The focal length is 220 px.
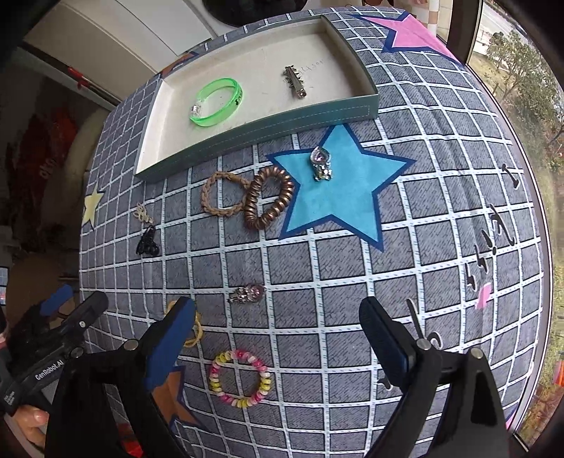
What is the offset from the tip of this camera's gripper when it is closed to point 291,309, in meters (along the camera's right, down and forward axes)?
(0.012, 0.023, 0.051)

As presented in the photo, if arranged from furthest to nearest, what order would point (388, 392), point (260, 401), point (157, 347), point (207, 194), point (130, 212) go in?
point (130, 212), point (207, 194), point (260, 401), point (388, 392), point (157, 347)

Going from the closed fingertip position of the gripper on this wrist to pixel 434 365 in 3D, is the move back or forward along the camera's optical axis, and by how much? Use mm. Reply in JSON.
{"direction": "back", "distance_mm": 77}

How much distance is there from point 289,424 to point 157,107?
46.9cm

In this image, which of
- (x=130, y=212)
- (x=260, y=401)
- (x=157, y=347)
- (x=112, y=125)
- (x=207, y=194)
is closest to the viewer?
(x=157, y=347)

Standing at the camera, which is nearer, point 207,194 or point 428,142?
point 428,142

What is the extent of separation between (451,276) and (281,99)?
250mm

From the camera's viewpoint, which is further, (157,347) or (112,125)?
(112,125)

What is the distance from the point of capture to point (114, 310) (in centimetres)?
26.5

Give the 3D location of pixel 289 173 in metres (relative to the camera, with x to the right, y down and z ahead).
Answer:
(0.013, -0.064, 0.198)

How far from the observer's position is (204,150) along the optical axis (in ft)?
0.694

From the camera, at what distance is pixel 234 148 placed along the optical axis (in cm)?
21.8

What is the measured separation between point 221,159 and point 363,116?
159mm

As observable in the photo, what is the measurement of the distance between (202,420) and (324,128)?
371mm

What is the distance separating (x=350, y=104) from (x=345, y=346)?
211 millimetres

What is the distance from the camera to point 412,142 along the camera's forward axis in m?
0.161

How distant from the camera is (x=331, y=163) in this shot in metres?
0.186

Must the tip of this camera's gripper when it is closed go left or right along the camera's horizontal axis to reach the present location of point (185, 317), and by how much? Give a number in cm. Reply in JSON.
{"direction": "left", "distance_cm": 4.5}

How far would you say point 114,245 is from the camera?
11.06 inches

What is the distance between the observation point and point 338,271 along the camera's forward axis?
173mm

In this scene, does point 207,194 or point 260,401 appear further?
point 207,194

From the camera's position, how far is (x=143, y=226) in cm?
25.6

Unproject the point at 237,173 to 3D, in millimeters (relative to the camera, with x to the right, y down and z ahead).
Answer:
(-40, -71, 218)

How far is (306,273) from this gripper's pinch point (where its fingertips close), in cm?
5.8

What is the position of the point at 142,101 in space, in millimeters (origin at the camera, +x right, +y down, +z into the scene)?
(-297, -308, 337)

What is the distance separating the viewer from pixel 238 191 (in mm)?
214

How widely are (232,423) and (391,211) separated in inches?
11.03
